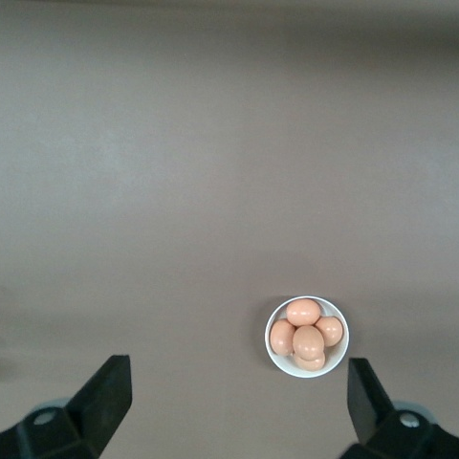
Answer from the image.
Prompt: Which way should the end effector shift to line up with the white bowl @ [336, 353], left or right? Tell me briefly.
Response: Easy: right.

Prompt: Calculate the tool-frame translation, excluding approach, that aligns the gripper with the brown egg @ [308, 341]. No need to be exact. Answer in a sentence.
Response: Aligning the claw with the brown egg @ [308, 341] in the gripper frame takes 0.07 m to the right and 0.13 m down.

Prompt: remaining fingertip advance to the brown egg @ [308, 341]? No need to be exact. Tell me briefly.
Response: Approx. 0.32 m.

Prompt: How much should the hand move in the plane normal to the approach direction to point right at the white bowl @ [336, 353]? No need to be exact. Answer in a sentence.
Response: It's 0.11 m to the right and 0.16 m down in the gripper's frame.

